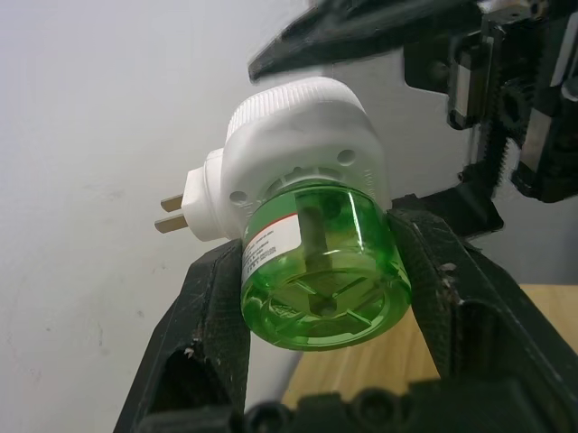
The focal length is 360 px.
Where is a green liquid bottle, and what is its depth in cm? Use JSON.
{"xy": [326, 284], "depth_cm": 8.0}
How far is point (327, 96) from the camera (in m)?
0.096
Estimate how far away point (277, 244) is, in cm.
8.1
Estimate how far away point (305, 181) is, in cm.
9.4
